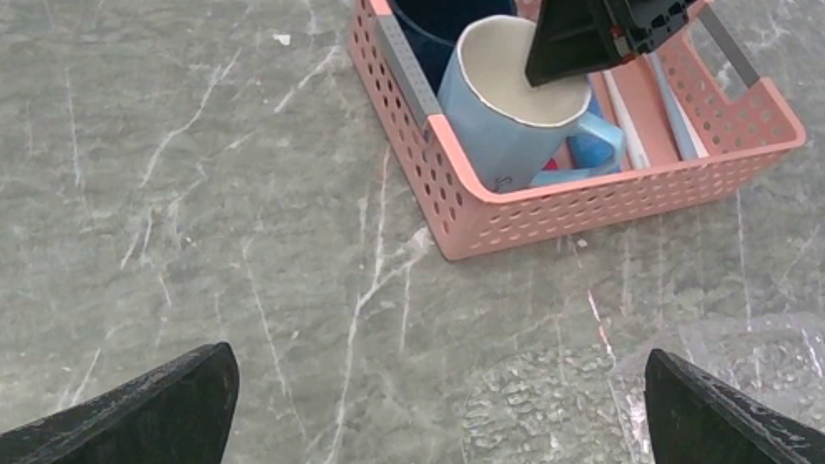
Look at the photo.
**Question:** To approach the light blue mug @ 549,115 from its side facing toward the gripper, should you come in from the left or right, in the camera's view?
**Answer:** left

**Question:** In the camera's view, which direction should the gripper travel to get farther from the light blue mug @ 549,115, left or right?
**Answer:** left

